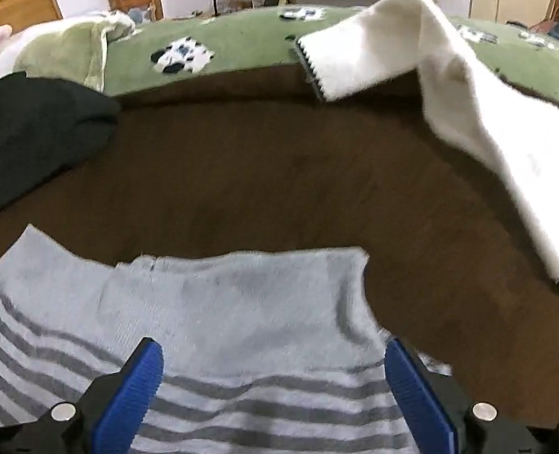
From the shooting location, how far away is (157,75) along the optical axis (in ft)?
1.890

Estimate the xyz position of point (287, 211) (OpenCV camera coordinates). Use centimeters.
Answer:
(0.8, -1.7, 37.1)

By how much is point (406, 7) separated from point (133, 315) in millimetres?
554

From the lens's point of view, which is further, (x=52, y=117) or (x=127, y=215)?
(x=52, y=117)

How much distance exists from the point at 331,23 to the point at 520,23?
172.1cm

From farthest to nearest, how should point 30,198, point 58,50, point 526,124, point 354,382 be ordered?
1. point 58,50
2. point 30,198
3. point 526,124
4. point 354,382

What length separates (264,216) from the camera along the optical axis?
0.367 meters

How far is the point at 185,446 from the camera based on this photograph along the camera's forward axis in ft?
0.495

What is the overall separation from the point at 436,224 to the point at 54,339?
0.363m

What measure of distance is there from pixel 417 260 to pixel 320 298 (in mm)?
135

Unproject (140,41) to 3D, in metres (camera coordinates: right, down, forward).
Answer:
(-0.288, -0.396, 0.613)

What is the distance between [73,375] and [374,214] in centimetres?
31.1

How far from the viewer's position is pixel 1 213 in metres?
0.418

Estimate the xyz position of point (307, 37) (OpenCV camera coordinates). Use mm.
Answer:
(49, -320, 522)

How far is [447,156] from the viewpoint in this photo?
435mm

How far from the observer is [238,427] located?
0.521ft

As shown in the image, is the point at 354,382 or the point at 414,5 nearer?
the point at 354,382

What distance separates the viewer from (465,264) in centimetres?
30.1

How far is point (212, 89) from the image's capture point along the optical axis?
57.4cm

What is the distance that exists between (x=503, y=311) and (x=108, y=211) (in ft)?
1.459

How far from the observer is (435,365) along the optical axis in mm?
225

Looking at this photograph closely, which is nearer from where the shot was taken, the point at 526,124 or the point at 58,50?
the point at 526,124

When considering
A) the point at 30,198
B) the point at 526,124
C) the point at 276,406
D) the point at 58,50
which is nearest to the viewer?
the point at 276,406
